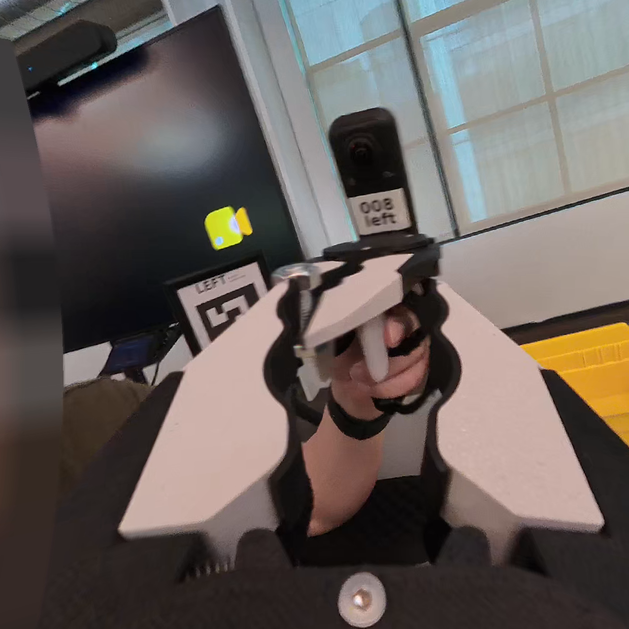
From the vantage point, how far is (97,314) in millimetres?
1892

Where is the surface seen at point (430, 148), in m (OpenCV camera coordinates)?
(0.811, -1.126, 2.683)

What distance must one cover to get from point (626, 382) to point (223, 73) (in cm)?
149.0

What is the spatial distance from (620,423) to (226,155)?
1.47m

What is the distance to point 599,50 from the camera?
2.24m

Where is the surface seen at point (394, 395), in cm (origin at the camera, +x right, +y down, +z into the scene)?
(5.7, 5.5, 27.1)

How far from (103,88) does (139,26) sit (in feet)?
6.11

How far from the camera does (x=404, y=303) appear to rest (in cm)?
23.2

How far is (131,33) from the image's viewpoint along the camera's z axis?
301.4 centimetres

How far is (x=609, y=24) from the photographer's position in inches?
86.43

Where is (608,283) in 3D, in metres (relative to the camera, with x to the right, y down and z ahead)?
(1.978, -0.211, 2.479)

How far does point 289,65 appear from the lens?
276.0 cm

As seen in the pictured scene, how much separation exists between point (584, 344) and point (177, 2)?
3.02m

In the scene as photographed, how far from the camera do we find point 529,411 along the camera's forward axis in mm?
76

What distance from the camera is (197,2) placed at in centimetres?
260.4

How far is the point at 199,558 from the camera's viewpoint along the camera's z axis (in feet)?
0.21
